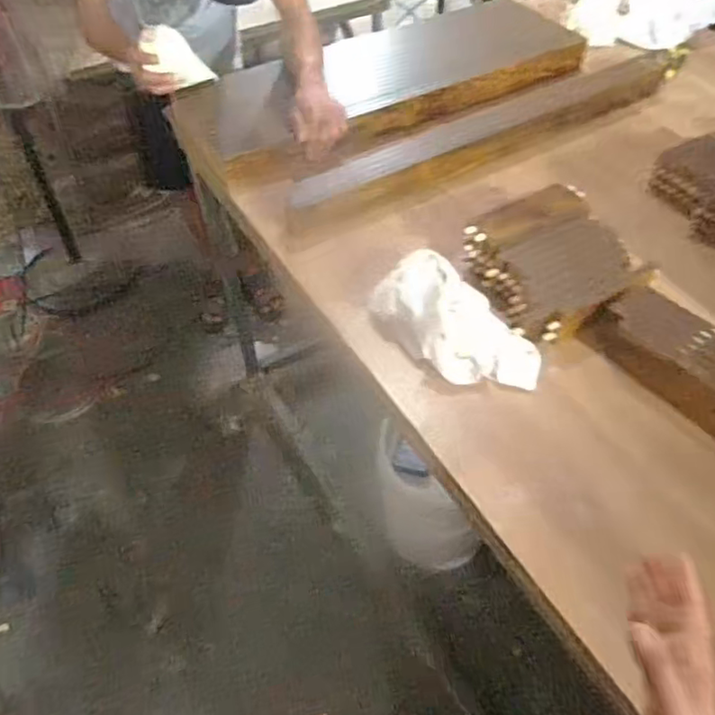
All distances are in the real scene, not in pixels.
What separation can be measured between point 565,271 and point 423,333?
0.239 m

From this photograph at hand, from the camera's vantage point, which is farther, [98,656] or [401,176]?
[98,656]

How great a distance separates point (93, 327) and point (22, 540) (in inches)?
30.37

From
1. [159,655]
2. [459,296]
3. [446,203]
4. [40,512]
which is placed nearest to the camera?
[459,296]

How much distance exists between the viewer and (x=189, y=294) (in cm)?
220.1

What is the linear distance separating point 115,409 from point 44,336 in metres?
0.428

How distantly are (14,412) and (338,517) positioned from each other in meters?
0.999

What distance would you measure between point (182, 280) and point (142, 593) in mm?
1142

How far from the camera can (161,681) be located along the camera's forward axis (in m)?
1.419

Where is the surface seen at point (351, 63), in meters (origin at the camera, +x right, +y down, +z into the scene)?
(-0.021, -1.050, 2.110)

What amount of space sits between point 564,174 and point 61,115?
1675 millimetres

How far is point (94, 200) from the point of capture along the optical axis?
6.862 ft

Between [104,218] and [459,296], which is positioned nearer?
[459,296]

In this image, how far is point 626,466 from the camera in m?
0.685

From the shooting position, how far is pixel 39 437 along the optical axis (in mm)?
1708

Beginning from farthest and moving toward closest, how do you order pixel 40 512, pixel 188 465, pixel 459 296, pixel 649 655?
pixel 188 465 > pixel 40 512 > pixel 459 296 > pixel 649 655

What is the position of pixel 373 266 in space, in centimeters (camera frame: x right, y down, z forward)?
(2.6, -14.8, 96.6)

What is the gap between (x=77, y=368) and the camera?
196.6 centimetres

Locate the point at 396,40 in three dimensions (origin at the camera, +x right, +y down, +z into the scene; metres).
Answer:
(0.136, -1.106, 2.059)

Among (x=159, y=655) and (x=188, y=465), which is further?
(x=188, y=465)

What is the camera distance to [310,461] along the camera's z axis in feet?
5.800

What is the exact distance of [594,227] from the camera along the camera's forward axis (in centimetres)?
86.8

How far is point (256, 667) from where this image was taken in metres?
1.448
